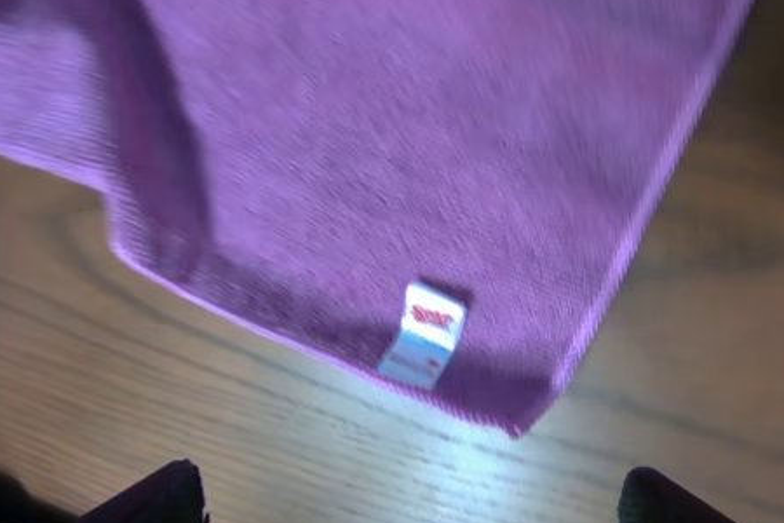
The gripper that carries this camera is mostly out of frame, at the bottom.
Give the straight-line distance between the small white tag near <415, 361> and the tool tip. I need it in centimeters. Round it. approx. 11 cm
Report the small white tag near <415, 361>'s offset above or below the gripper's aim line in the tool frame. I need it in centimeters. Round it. down: 4 cm
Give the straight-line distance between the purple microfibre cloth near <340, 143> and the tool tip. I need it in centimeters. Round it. approx. 14 cm
